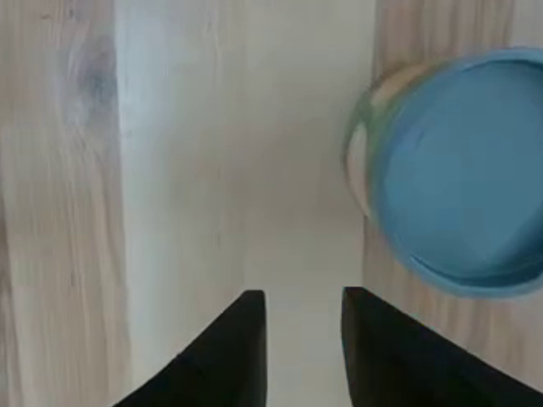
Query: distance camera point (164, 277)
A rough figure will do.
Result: I'd say 0.20 meters.
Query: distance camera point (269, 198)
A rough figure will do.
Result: I'd say 0.19 meters.
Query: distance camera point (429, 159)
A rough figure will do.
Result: I'd say 0.14 meters.
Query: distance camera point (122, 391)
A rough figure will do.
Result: I'd say 0.21 meters.
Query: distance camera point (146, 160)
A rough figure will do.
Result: I'd say 0.19 meters.
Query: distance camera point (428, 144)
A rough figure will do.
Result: I'd say 0.14 meters.
